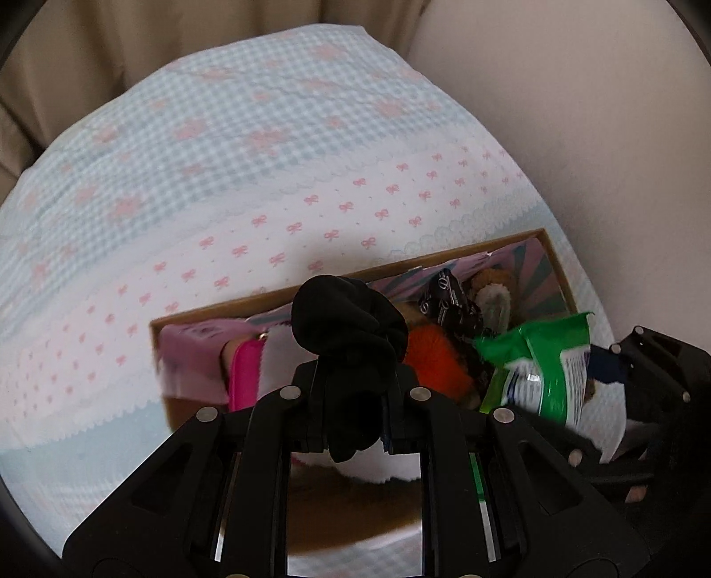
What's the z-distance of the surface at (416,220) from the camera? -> About 12 in.
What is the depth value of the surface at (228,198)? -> About 11 in.
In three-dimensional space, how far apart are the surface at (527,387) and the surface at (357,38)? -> About 23 in.
